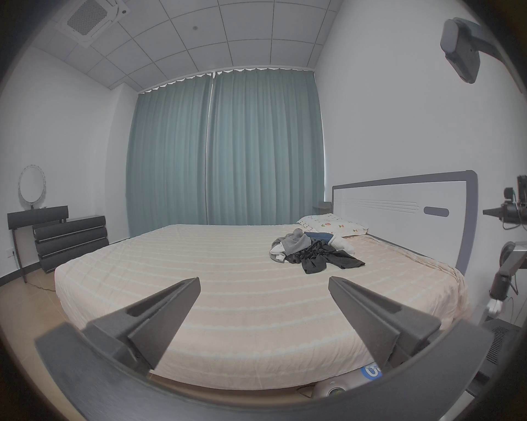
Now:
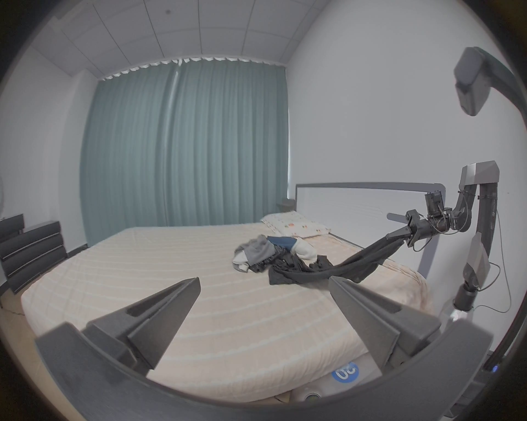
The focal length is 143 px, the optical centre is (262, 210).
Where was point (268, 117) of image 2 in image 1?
[301, 121]
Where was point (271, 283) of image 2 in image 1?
[306, 272]
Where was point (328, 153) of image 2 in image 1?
[363, 152]
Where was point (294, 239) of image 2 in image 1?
[331, 234]
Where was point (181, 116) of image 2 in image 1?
[220, 125]
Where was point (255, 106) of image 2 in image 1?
[288, 112]
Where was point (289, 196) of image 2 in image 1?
[325, 199]
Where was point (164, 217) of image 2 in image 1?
[205, 217]
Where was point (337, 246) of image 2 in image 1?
[374, 245]
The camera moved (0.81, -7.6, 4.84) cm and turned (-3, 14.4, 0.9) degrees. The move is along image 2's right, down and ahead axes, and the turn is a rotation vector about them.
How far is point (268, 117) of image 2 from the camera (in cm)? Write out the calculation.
In image 1: (301, 121)
Lens distortion: too large to triangulate
Depth ≈ 182.4 cm
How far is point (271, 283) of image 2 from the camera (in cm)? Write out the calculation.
In image 1: (306, 272)
Lens distortion: small
With the camera's turn undone = (306, 272) rotated by (3, -14.4, -0.9) degrees = (269, 260)
Disparity in y = 260 - 283 = -23 px
Pixels from centre = 260 - 210 = 50 px
Depth = (focal length · move down - pixels from centre · move ahead) / disparity = (143 · (-7.6) - 50 · 4.84) / (-23) = (-1086.8 - 242) / (-23) = -1328.8 / (-23) = 57.8 cm
